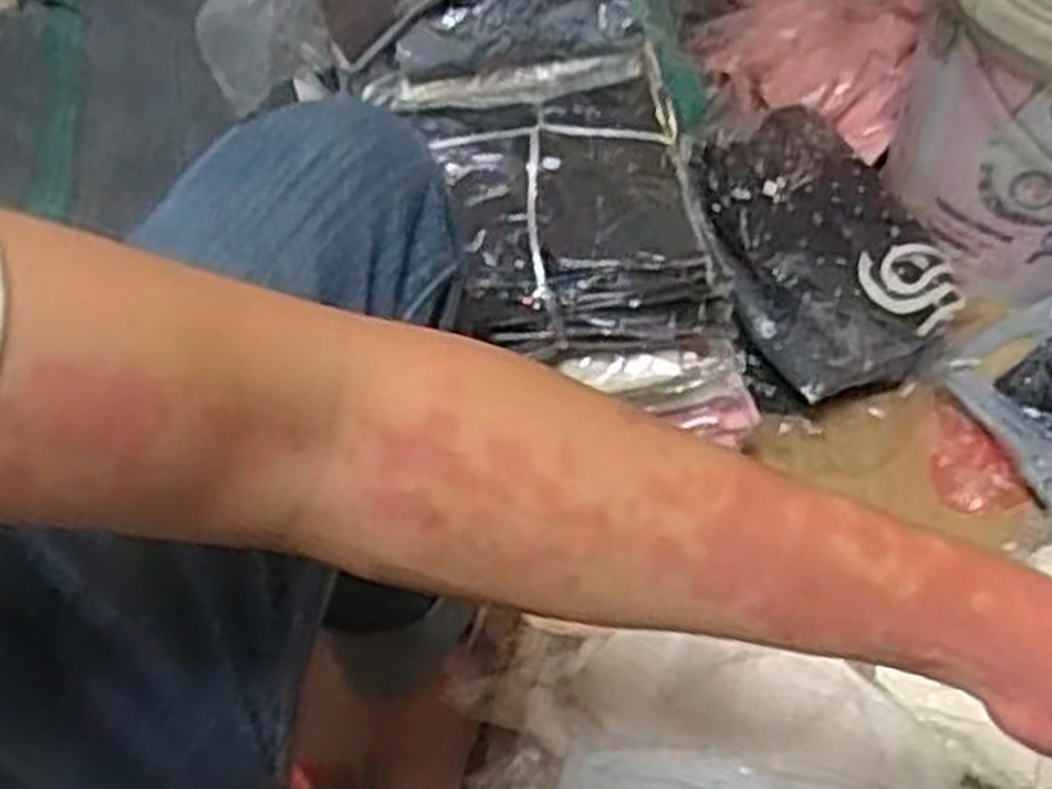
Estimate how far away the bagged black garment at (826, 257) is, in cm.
106.5
